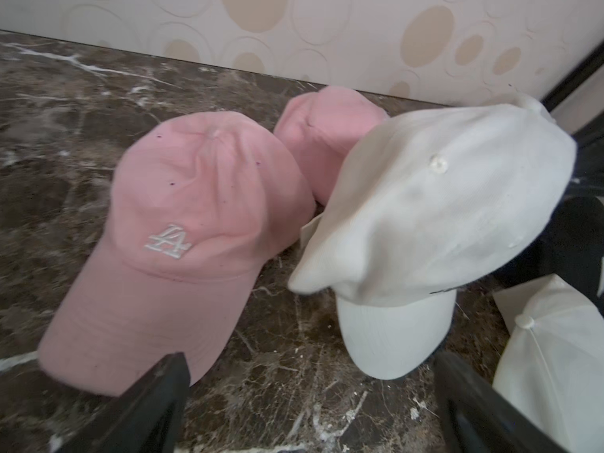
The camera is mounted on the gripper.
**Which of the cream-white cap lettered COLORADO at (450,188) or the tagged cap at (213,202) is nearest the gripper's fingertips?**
cream-white cap lettered COLORADO

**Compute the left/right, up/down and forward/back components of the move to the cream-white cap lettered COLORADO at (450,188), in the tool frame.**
64 mm right, then 44 mm up, then 50 mm forward

